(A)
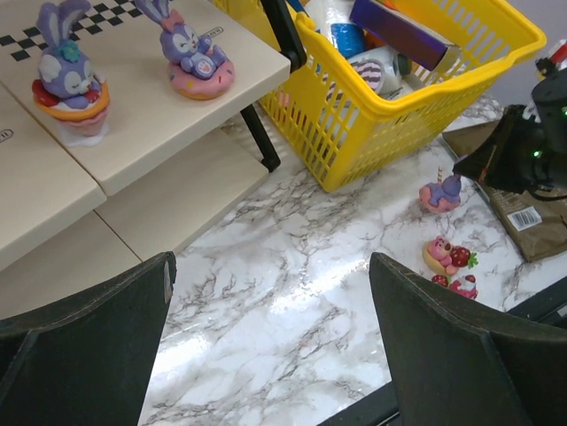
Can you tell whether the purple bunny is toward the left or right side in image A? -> left
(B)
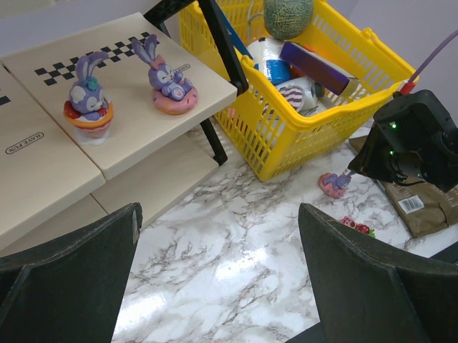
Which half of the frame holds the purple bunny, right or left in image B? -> left
